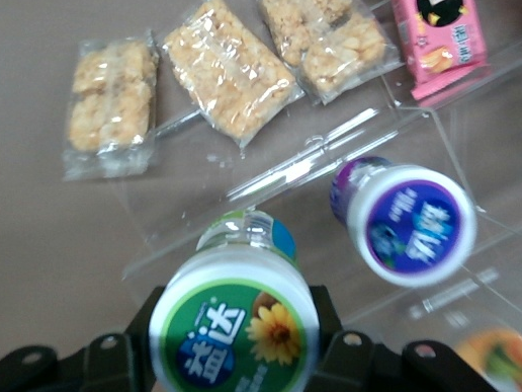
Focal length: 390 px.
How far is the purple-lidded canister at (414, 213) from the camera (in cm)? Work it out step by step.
True size: about 5.4 cm
Edges: (356, 249), (459, 187)
Size in pixels = sqrt((459 - 356)^2 + (249 - 187)^2) = 120 px
Distance from the camera = focal length * true size / size in pixels = 390 * 5.4 / 120 = 17.6 cm
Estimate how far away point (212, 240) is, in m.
0.161
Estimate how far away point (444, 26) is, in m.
0.268
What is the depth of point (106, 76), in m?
0.305
